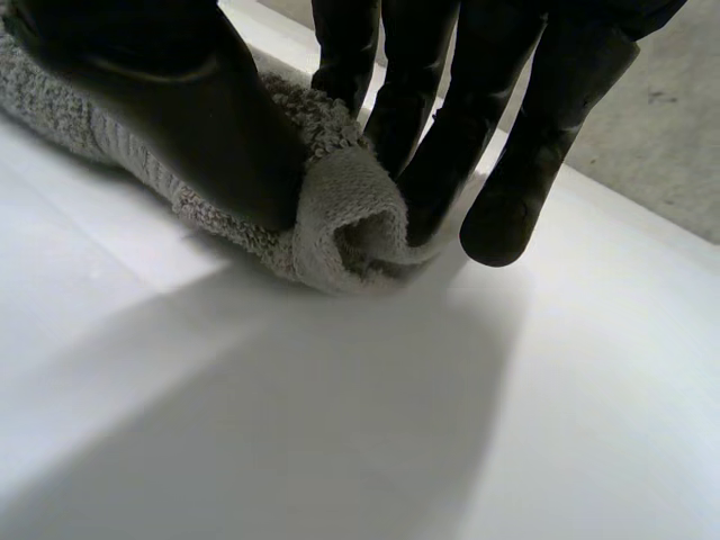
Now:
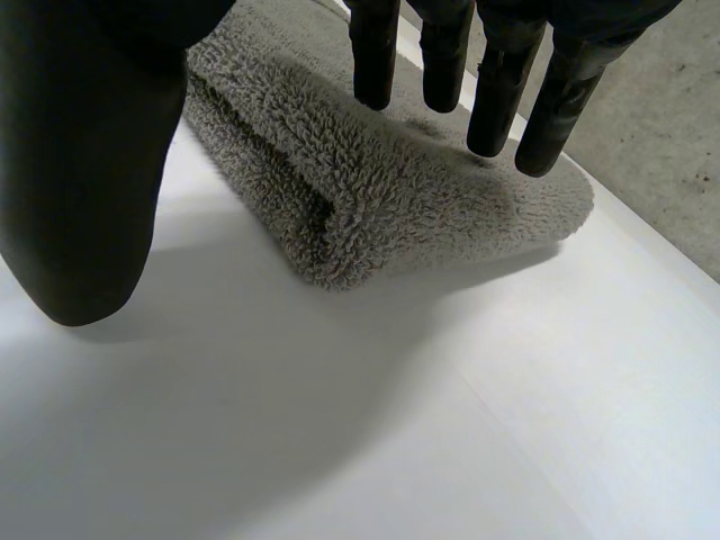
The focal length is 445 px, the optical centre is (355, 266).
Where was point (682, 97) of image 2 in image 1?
out of view
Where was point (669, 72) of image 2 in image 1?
out of view
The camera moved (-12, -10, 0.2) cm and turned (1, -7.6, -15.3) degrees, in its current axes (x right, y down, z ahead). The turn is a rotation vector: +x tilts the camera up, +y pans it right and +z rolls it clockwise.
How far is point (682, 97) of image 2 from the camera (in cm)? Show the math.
In image 1: out of view, so can't triangulate
Depth by eye ≈ 52.4 cm
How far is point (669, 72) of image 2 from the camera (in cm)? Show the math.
In image 1: out of view, so can't triangulate
Depth by eye ≈ 52.8 cm
